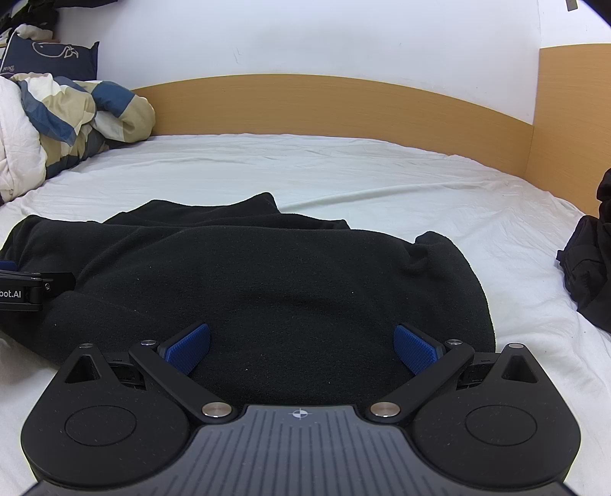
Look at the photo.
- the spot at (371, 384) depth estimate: 4.3 in
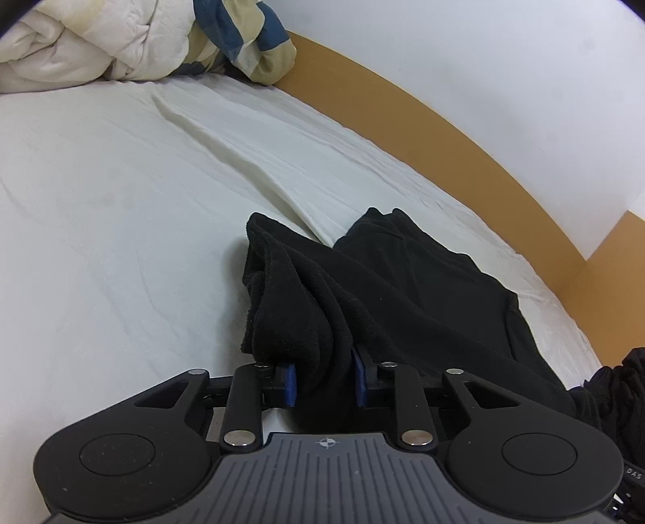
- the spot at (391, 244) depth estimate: 12.0 in
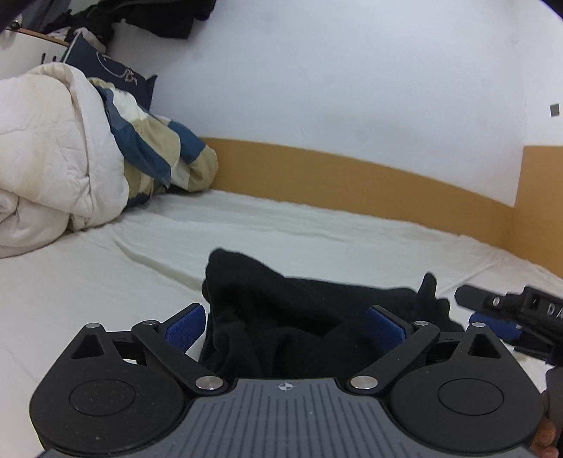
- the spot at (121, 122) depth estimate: 19.6 in
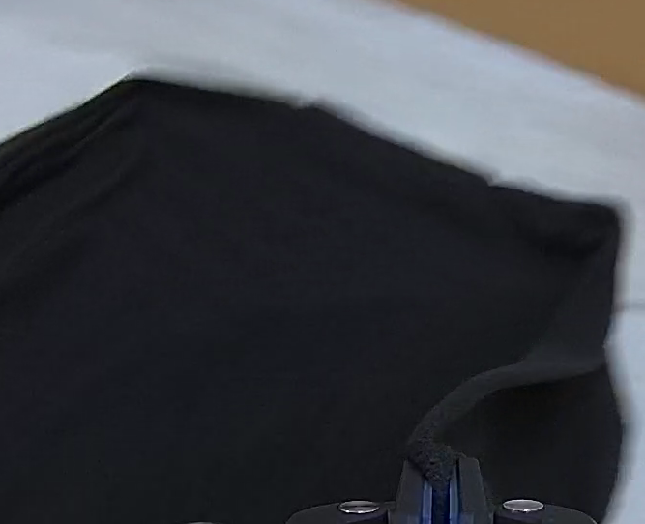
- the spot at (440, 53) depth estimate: 33.6 in
